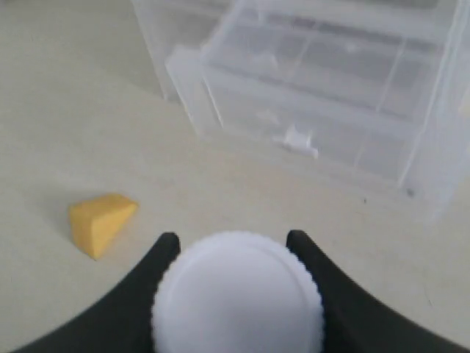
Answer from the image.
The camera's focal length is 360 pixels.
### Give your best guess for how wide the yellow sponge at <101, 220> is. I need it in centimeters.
Approximately 5.3 cm.

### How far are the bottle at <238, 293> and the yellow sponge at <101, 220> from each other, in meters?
Approximately 0.322 m.

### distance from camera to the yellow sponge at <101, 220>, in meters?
Approximately 0.369 m.

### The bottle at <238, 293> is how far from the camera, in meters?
Approximately 0.079 m.

